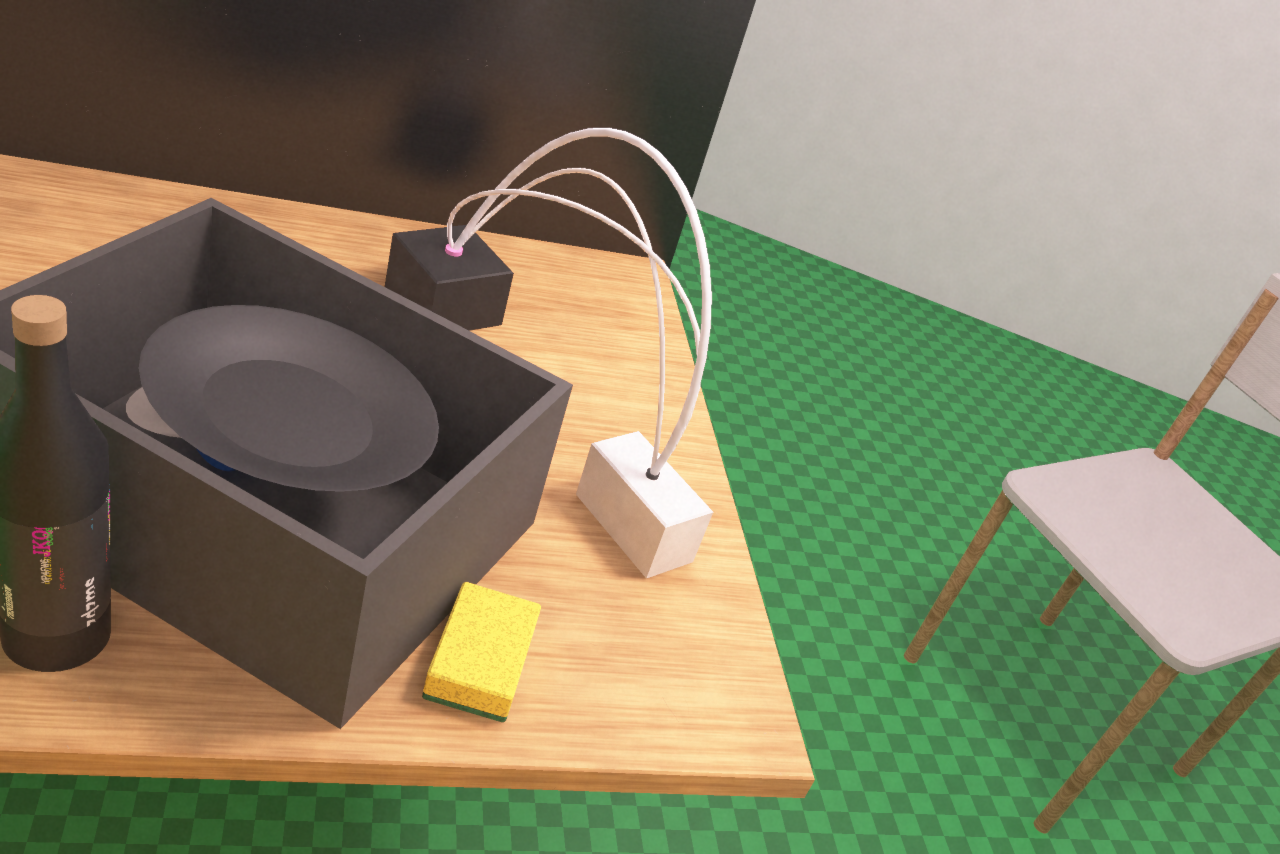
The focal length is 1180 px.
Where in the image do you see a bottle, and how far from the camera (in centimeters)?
[51,504], 77.4 centimeters

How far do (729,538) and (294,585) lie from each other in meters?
0.487

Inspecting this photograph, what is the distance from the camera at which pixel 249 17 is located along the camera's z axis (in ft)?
4.345

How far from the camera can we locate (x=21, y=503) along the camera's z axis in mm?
769

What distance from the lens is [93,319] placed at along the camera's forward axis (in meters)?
1.028

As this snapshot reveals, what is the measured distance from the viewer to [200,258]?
1.125 m

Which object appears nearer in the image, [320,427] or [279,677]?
[279,677]

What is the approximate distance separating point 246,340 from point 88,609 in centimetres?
27.1

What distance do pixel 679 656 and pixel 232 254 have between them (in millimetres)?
567

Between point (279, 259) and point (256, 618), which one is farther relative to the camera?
point (279, 259)

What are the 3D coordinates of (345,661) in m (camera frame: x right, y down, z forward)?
(-0.214, 0.171, 0.856)

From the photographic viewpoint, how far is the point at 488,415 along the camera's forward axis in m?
1.078

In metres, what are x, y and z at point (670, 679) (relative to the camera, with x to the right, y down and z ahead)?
(0.027, 0.220, 1.025)

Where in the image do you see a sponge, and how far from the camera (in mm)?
(482,652), 952 mm

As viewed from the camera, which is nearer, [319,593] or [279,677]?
[319,593]

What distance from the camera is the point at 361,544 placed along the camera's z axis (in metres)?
1.049

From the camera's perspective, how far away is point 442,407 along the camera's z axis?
3.602 feet

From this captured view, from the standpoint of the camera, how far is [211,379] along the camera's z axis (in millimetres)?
967

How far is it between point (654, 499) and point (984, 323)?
2558 mm
